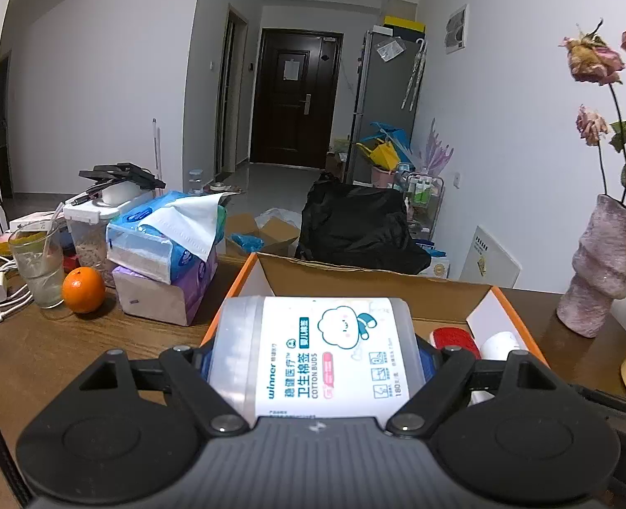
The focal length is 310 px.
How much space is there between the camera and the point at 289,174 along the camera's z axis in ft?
13.289

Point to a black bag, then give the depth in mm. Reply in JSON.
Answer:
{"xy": [353, 225], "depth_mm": 1448}

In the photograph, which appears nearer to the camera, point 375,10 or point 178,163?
point 178,163

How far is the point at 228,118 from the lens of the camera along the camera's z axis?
3513 millimetres

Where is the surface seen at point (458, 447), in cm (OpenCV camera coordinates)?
(2.8, 3.8, 4.7)

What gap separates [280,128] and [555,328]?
448.2 cm

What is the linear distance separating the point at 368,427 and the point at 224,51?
3.716 meters

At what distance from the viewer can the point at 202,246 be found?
33.9 centimetres

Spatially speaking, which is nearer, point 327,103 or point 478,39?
point 478,39

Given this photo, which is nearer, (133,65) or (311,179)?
(133,65)

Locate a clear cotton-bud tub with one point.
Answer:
[315, 352]

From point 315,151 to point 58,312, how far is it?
4.462 metres

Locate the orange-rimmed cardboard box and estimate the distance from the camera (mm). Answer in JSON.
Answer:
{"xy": [374, 280], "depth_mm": 385}

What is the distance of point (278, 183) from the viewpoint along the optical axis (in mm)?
3668

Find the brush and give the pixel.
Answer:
(454, 338)

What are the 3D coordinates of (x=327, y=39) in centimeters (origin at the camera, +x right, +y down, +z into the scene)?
(19.7, -306.7, 365.5)

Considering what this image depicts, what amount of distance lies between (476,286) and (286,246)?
1391 millimetres

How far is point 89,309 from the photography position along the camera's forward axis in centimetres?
31.9

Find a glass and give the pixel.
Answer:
(34, 262)

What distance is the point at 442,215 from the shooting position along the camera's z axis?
71.19 inches

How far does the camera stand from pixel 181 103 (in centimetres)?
216.7

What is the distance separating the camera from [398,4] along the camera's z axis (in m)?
2.518

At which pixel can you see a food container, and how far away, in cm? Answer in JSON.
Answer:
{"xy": [88, 229], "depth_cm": 34.0}
